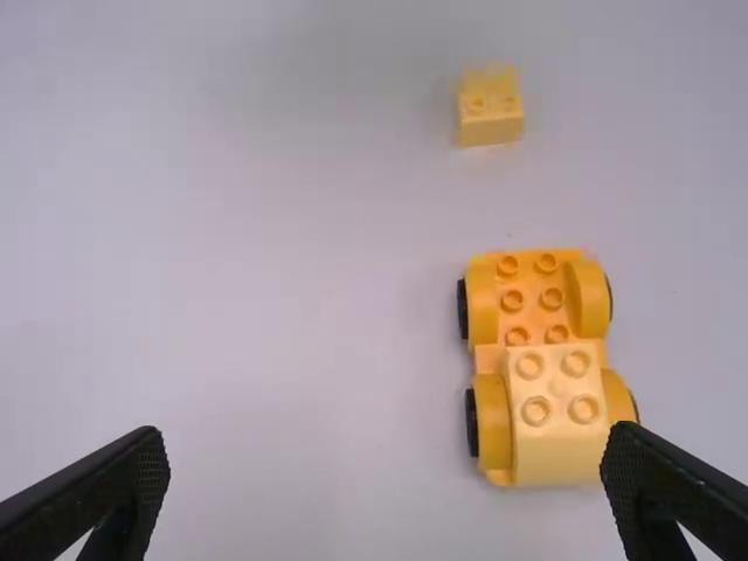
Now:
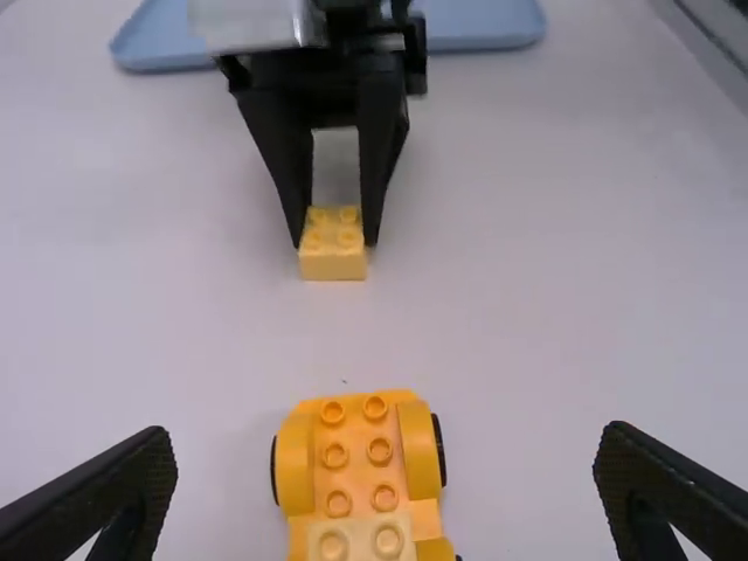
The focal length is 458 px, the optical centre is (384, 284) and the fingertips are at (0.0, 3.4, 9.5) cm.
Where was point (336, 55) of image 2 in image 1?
out of view
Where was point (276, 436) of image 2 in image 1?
[462, 281]
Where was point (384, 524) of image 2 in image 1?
[575, 350]
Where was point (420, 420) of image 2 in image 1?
[593, 274]
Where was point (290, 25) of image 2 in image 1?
out of view
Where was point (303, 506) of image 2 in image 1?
[489, 337]
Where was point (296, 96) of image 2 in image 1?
out of view
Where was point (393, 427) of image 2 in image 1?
[564, 279]
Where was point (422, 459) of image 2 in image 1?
[594, 308]
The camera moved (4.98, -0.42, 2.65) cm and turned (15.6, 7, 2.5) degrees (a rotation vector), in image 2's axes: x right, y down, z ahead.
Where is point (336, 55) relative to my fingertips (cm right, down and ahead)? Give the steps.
Match in image 1: out of view, so can't triangulate
Estimated depth ~ 20.6 cm
Right of the camera = (x - centre x) * depth / focal length = (336 - 384) * 20.6 / 458 = -2.2 cm
Down from the camera = (y - centre y) * depth / focal length = (55 - 284) * 20.6 / 458 = -10.3 cm
From the fingertips = (right, down, depth) - fingertips = (-2.2, -10.3, 20.6) - (0.0, 3.4, 9.5) = (-2.2, -13.7, 11.1) cm
Would closing now pinch that exact spot? no
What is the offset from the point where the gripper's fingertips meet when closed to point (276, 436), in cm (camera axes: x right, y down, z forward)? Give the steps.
Match in image 1: (462, 281)
Lens distortion: small
Without the rotation = (462, 281) rotated by (-15.6, -7, -2.5) degrees = (409, 406)
Parallax in x = 409 - 276 = 133 px
Pixels from centre = 409 - 384 = 25 px
Depth = (focal length * move right - pixels from centre * move ahead) / parallax = (458 * 4.98 - 25 * 2.65) / 133 = (2280.84 - 66.25) / 133 = 2214.59 / 133 = 16.7 cm
Right of the camera = (x - centre x) * depth / focal length = (276 - 384) * 16.7 / 458 = -3.9 cm
Down from the camera = (y - centre y) * depth / focal length = (436 - 284) * 16.7 / 458 = 5.5 cm
From the fingertips = (right, down, depth) - fingertips = (-3.9, 5.5, 16.7) - (0.0, 3.4, 9.5) = (-3.9, 2.1, 7.2) cm
Would closing now pinch that exact spot? no
